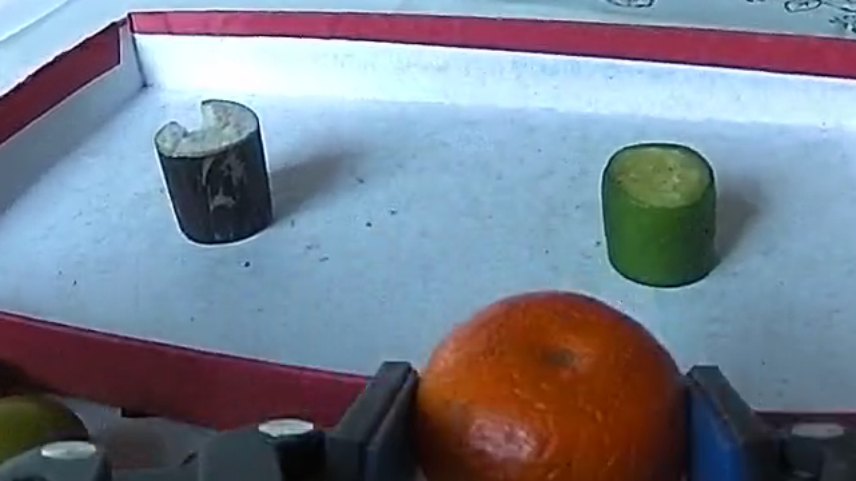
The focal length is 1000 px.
1. Suppose this picture is shown in an ordinary, unmirrored preview. Does the green cylinder at pixel [661, 217] appear on the left or right side of the dark cylinder at pixel [214, 186]?
right
2. If an object sitting exactly at the photo's centre swapped places with the green cylinder at pixel [661, 217], which way would that object move, left or right?
right
